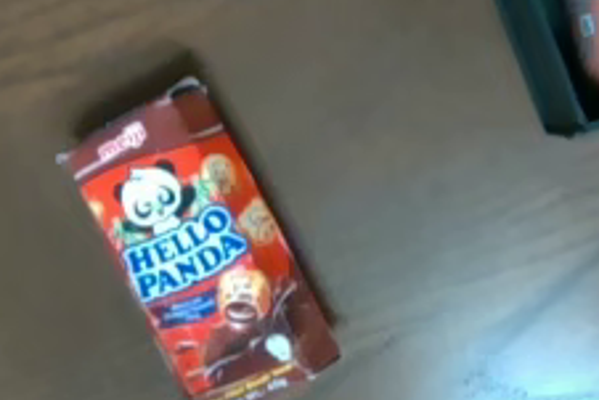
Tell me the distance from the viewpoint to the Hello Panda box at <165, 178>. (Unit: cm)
Roughly 38.5 centimetres.
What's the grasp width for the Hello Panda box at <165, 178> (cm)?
Roughly 7.2 centimetres.
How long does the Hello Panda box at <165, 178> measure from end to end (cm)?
Roughly 14.0 centimetres.
